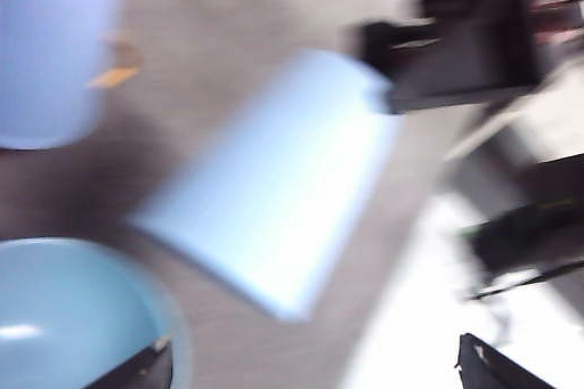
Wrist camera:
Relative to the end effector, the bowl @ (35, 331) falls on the left.
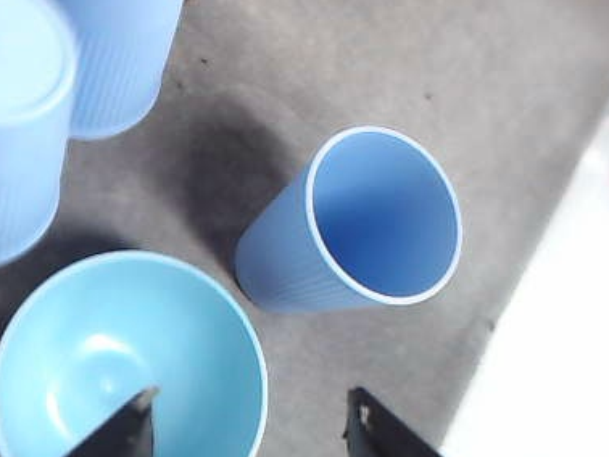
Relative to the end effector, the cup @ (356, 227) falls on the right.
